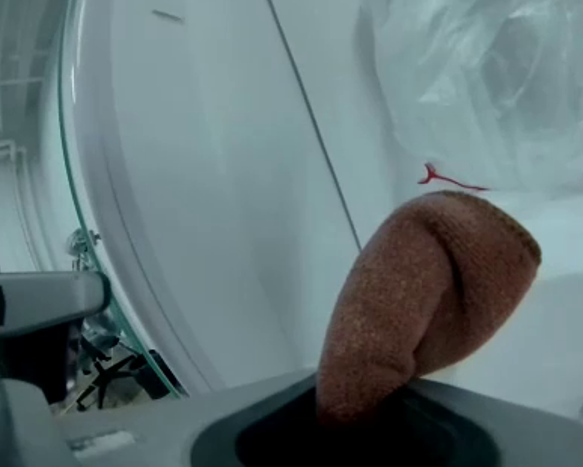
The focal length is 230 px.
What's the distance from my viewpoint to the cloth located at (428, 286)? The camera is 6.3cm from the cloth located at (428, 286).
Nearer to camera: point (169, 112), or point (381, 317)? Point (381, 317) is nearer the lens.
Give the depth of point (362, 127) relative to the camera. 34.8cm or so.
